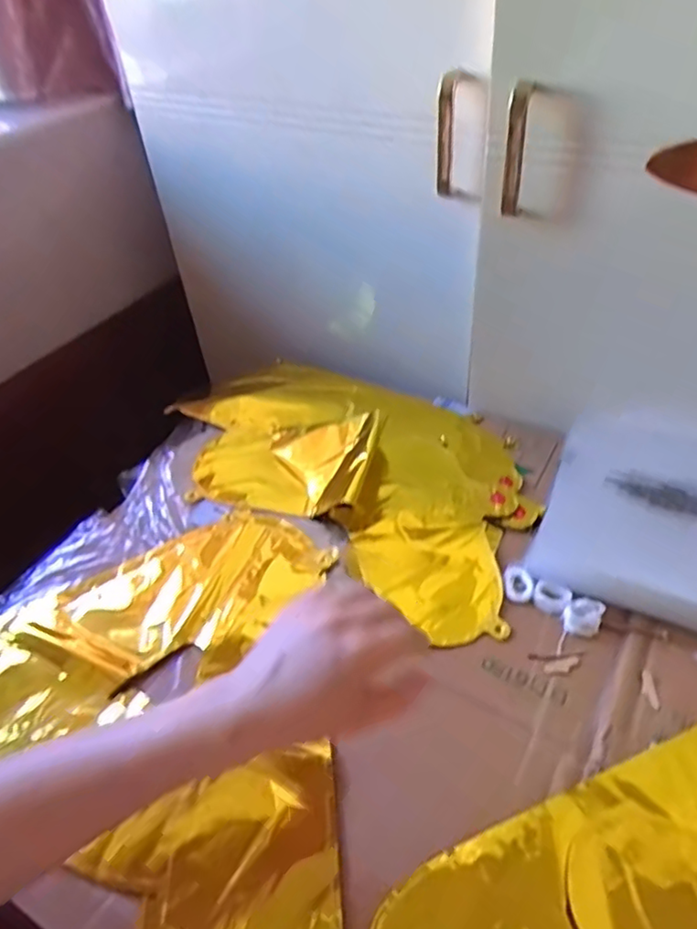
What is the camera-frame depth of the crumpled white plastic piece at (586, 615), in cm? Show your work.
Edges: (587, 597), (574, 636)
Actual size across the view ≈ 3.2 cm
Apparent size = √((587 - 574)² + (636 - 597)²) = 41 px
Focal length ≈ 620 px
Distance from the camera = focal length × actual size / apparent size = 620 × 3.2 / 41 = 48.4 cm
